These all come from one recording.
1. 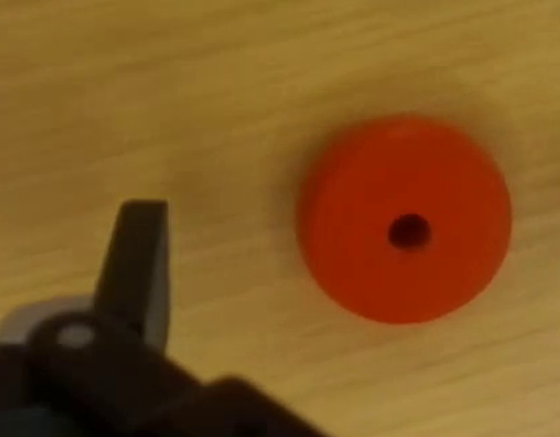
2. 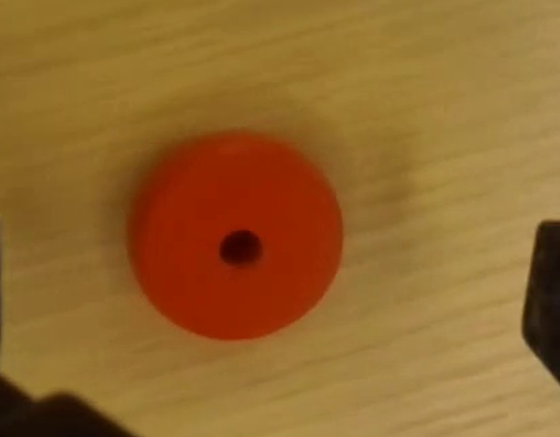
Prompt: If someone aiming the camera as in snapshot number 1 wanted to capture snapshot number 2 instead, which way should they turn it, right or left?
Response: right

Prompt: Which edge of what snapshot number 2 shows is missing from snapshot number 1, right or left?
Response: right

